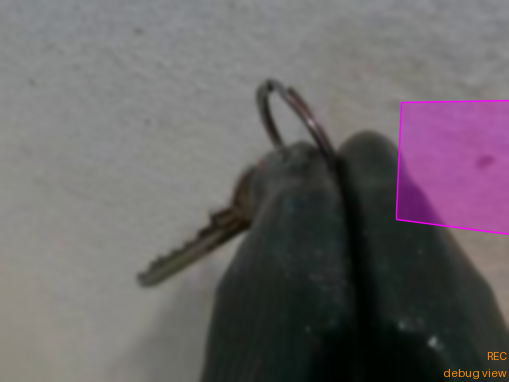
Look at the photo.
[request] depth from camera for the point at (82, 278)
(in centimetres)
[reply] Maybe 21.7 cm.
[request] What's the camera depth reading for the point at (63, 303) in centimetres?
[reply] The point at (63, 303) sits about 23.5 cm away.
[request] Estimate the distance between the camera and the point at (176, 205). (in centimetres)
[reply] About 16.3 cm.
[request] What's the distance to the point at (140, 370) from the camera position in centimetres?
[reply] Maybe 23.5 cm.
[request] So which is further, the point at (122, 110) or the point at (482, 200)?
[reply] The point at (122, 110) lies farther out.
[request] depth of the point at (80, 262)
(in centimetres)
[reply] About 21.1 cm from the camera.
